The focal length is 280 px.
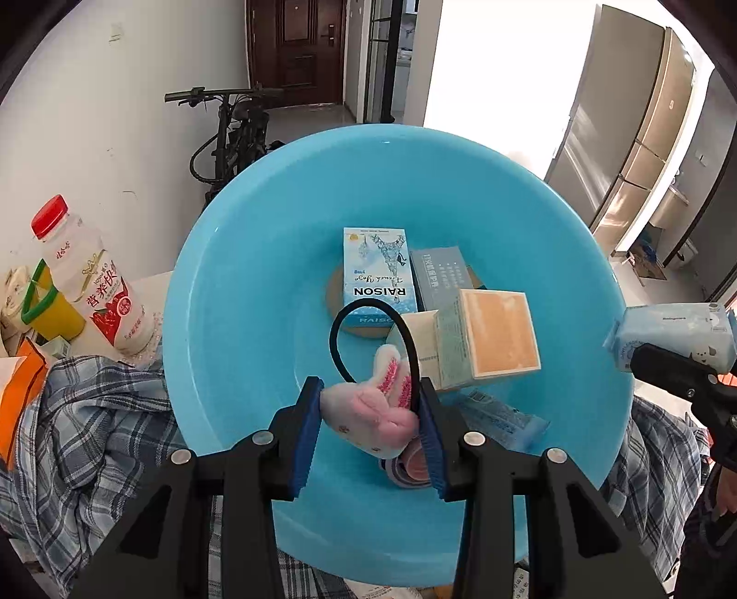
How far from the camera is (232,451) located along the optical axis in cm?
6.7

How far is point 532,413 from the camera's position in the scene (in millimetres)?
188

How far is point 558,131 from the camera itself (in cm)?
118.6

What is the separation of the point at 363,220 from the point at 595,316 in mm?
213

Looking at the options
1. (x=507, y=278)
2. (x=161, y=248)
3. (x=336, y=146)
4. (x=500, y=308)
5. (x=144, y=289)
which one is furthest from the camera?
(x=161, y=248)

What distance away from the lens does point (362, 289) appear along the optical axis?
21.6 centimetres

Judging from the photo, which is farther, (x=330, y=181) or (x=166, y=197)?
(x=166, y=197)

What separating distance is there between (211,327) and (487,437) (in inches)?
5.30

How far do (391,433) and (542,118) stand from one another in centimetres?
183.9

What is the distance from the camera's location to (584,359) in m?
0.17

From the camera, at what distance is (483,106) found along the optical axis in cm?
108.0

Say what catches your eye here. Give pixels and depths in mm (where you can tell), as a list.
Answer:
- RAISON box (378,272): 225 mm
- big blue basin (277,221): 186 mm
- black hair band (369,410)
- red-capped milk bottle (99,286)
- plaid cloth (97,429)
- orange-faced box (500,334): 144 mm

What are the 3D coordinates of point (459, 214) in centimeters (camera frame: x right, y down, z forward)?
(8.4, -8.9, 24.0)

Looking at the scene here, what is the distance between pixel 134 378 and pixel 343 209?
0.761 feet

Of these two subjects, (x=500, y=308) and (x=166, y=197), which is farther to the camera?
(x=166, y=197)

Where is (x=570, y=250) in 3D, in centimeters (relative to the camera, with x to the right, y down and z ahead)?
(16.7, -5.0, 18.6)

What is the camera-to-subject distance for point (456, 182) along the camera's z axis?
221 mm

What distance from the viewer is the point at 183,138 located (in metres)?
1.11
